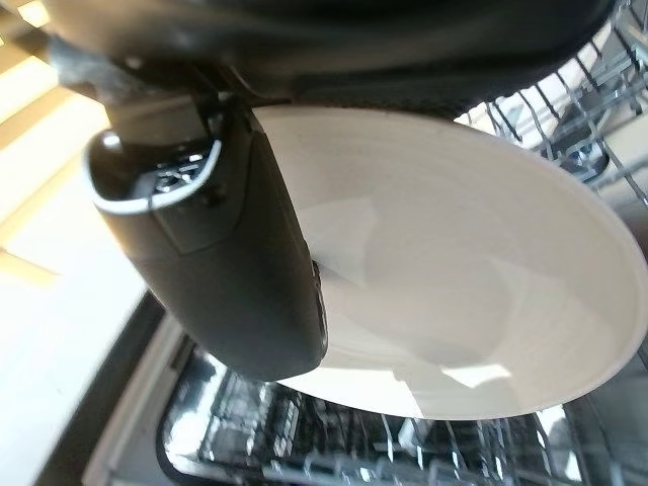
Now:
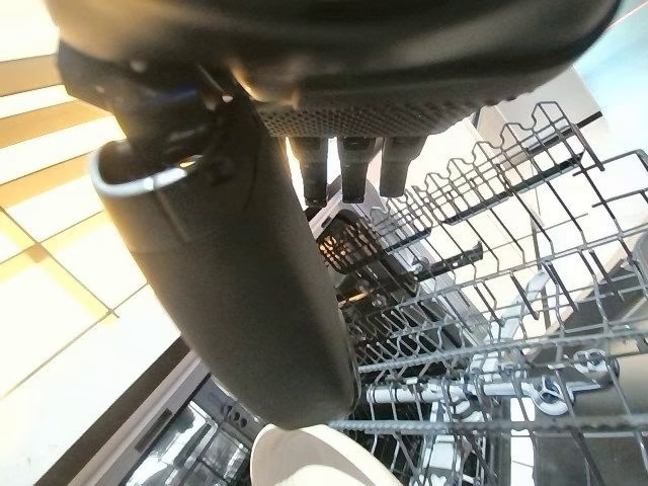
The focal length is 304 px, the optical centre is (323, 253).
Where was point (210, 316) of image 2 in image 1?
on the gripper
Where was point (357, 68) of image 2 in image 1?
on the gripper
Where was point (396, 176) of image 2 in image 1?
moved
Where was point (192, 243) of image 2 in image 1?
on the gripper
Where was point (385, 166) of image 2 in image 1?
moved
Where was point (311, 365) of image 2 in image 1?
on the gripper
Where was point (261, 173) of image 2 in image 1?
on the gripper
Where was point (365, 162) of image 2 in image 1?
moved
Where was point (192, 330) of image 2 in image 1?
on the gripper
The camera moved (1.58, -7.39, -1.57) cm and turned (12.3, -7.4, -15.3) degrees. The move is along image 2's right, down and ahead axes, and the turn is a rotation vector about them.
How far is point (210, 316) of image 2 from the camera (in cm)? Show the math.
Same point in image 1: it moves with the camera, so can't triangulate
Depth: about 6.1 cm
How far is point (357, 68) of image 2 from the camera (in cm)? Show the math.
Same point in image 1: it moves with the camera, so can't triangulate
Depth: about 4.6 cm
